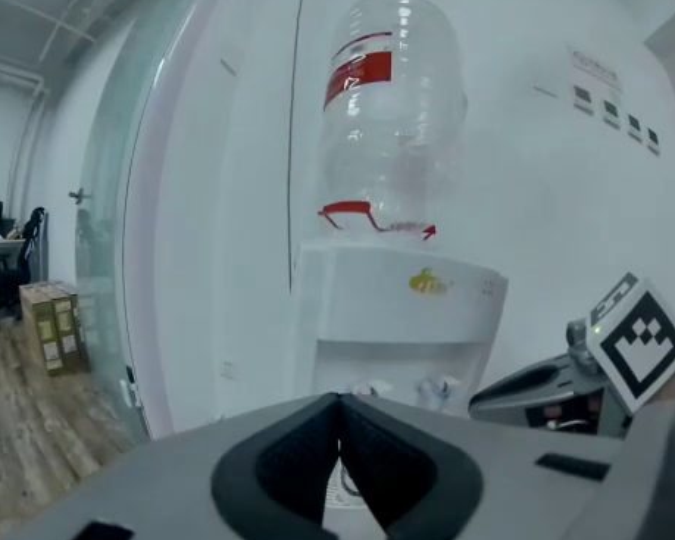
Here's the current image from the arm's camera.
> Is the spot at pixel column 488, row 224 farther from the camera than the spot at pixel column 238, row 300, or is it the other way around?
It would be the spot at pixel column 238, row 300.
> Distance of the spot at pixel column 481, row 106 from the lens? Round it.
Approximately 48 cm.
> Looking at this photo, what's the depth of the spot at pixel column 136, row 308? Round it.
Estimated at 44 cm.
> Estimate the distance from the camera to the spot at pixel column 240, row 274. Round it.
The camera is 64 cm from the spot at pixel column 240, row 274.
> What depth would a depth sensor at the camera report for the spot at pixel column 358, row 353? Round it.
Roughly 27 cm.
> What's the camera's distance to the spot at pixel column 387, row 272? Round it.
Approximately 23 cm.
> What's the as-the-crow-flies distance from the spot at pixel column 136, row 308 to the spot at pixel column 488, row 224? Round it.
The distance is about 93 cm.
